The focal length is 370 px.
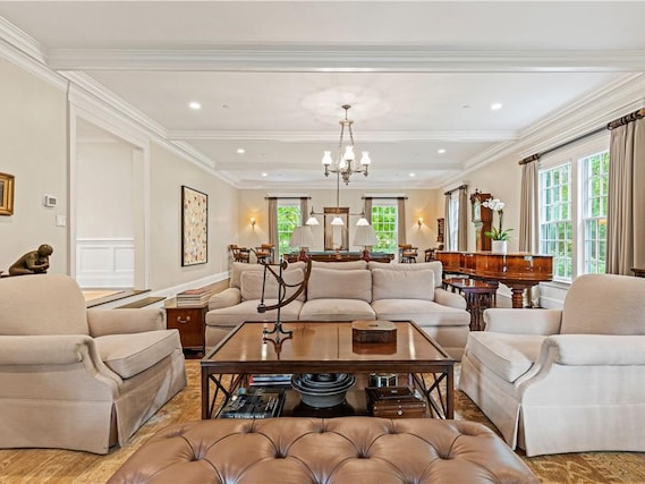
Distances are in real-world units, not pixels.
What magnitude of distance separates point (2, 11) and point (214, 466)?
3.82 m

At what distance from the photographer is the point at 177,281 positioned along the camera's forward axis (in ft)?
23.1

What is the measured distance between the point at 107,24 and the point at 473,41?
316 cm

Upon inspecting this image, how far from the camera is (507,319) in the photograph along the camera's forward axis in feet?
8.71

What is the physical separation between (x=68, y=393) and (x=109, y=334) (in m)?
0.75

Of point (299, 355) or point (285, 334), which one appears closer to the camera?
point (299, 355)

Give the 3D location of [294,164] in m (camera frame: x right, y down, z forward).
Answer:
(-0.67, -1.84, 8.95)

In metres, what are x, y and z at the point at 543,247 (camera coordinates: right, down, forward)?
(3.52, 0.09, 5.89)

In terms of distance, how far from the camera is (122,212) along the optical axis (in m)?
6.75

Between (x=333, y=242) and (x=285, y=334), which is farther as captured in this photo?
(x=333, y=242)

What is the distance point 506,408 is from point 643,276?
1912 mm

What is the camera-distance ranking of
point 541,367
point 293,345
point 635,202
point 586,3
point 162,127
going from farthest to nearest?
point 162,127
point 635,202
point 586,3
point 293,345
point 541,367

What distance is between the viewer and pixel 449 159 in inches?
328

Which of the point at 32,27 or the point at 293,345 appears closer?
the point at 293,345

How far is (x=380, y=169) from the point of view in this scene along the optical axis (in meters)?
9.09

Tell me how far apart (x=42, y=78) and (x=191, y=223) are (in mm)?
4133

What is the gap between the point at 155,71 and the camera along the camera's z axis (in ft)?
12.7

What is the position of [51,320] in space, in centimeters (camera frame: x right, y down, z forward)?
(-172, 50, 241)

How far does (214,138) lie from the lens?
6.41 m

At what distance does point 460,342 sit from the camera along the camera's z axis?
11.2 feet

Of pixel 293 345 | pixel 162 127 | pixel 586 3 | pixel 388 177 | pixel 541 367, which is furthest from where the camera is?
pixel 388 177

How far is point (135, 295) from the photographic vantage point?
5.58 metres

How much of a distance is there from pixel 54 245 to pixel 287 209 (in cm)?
817
